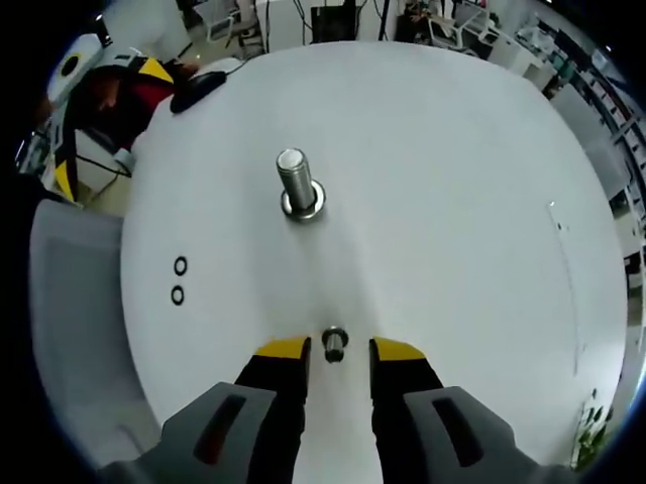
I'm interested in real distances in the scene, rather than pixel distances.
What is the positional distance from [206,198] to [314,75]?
0.233 meters

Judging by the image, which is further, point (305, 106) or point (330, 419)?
point (305, 106)

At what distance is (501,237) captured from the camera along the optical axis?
17.1 cm

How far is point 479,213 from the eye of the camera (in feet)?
0.583

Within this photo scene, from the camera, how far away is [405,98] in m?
0.223

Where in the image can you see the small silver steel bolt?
[335, 341]

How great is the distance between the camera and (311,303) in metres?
0.160

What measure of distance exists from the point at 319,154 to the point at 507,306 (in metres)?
0.241

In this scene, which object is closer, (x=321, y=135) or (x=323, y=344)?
(x=323, y=344)

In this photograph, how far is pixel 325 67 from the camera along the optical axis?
0.811 ft

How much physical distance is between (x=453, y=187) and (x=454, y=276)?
91mm

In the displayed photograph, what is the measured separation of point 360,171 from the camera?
189mm

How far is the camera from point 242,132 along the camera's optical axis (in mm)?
209

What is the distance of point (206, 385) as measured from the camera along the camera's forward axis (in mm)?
139

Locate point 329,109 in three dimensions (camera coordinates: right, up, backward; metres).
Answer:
(-0.002, 0.161, -0.215)

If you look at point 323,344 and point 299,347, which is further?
point 323,344

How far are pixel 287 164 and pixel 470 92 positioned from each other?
37.6 cm

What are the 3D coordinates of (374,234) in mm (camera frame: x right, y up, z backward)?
(36, 10, -173)
